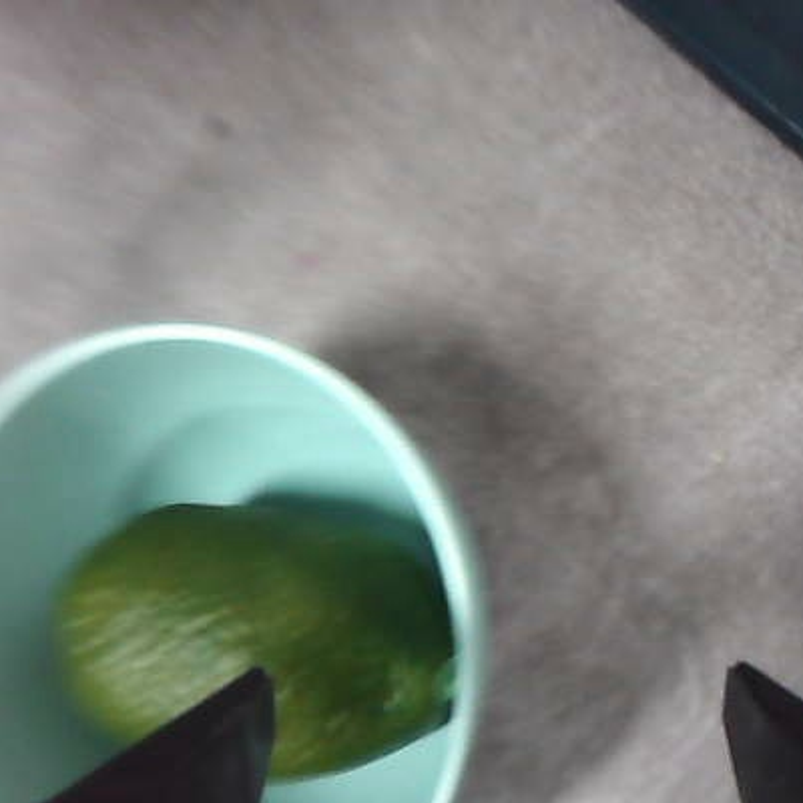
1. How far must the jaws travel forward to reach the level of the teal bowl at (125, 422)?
Approximately 7.5 cm
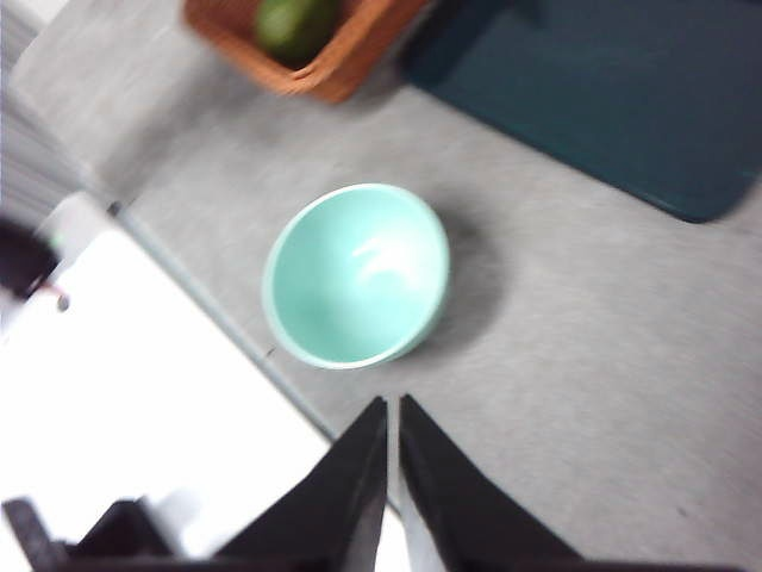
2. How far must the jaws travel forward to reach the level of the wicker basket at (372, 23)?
Approximately 31.9 cm
